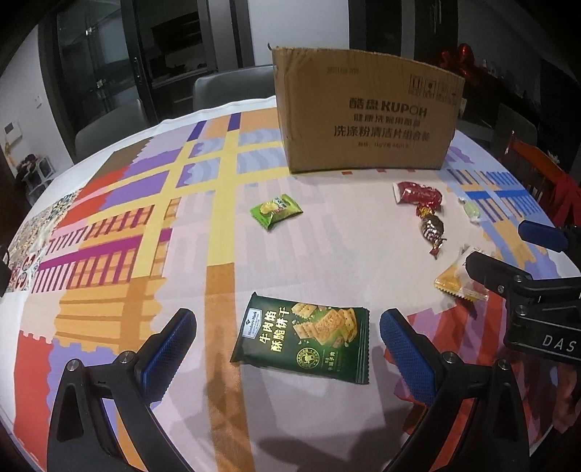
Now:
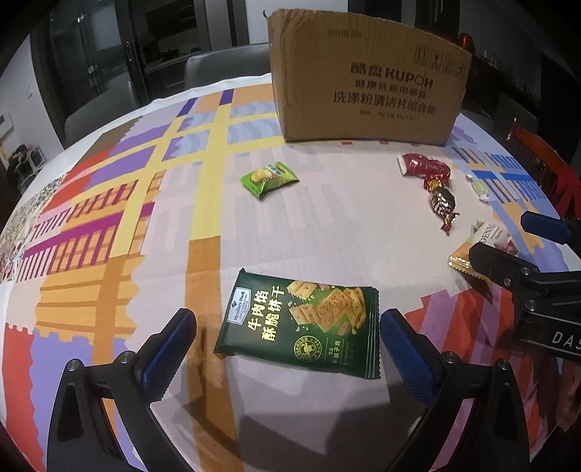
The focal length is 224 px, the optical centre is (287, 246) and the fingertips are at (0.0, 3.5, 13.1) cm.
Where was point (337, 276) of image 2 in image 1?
[333, 298]
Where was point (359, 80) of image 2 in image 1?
[357, 114]
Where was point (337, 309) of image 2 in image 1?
[332, 326]
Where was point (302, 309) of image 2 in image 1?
[304, 326]
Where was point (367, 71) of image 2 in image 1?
[365, 105]
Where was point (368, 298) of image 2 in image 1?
[359, 317]
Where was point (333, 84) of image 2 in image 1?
[333, 119]
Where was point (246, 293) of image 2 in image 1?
[257, 313]
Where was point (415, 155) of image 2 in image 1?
[409, 183]
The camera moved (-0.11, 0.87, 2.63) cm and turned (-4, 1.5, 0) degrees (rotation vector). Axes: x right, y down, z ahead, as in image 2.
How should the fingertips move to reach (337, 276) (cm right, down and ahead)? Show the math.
Same point in image 1: (333, 298)
Lens distortion: too large to triangulate
Estimated depth: about 13.7 cm
Right of the camera = (x - centre x) * depth / focal length = (337 - 287) * 13.7 / 224 = 3.1 cm
Down from the camera = (y - centre y) * depth / focal length = (276 - 246) * 13.7 / 224 = 1.8 cm
Offset = (right, down, depth) - fingertips = (3.1, 1.8, 13.7) - (0.0, 3.5, 13.1) = (3.1, -1.7, 0.6) cm
Between the fingers? maybe
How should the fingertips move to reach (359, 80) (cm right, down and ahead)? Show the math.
Same point in image 1: (357, 114)
Lens distortion: too large to triangulate
Estimated depth: about 16.8 cm
Right of the camera: about 7.1 cm
Down from the camera: about -16.5 cm
Offset = (right, down, depth) - fingertips = (7.1, -16.5, 16.8) - (0.0, 3.5, 13.1) = (7.1, -20.0, 3.7) cm
Between the fingers? no
